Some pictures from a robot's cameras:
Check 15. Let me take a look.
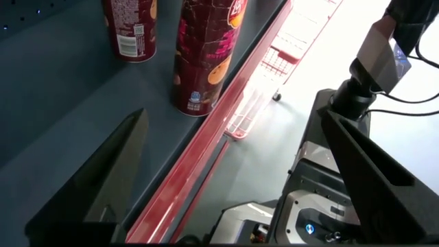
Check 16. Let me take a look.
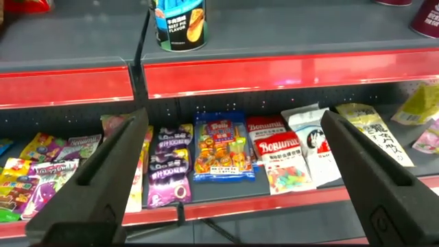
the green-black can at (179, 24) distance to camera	0.246 meters
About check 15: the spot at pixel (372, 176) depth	0.088 meters
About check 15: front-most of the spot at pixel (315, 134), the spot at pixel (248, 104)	the spot at pixel (315, 134)
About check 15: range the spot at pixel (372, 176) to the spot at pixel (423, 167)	2.026 meters
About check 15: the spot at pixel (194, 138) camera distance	0.296 meters
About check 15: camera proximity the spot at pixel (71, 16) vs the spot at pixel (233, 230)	the spot at pixel (71, 16)
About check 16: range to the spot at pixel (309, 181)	0.598 meters
